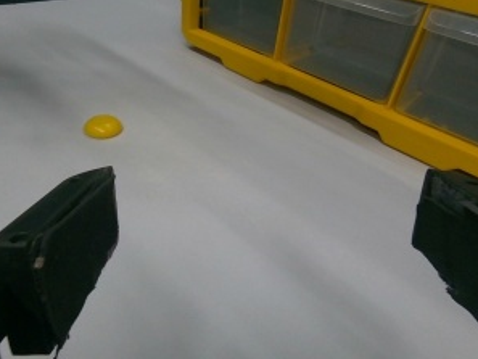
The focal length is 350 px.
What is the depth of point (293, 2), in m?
0.316
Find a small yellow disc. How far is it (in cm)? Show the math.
Location: (103, 126)
Edge pixels: (84, 126), (121, 126)
Apparent size = 121 - 84 = 37 px
Real size ≈ 2.8 cm
Depth = focal length · real size / apparent size = 350 · 2.8 / 37 = 26.5 cm
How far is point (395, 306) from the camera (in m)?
0.173
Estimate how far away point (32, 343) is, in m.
0.067
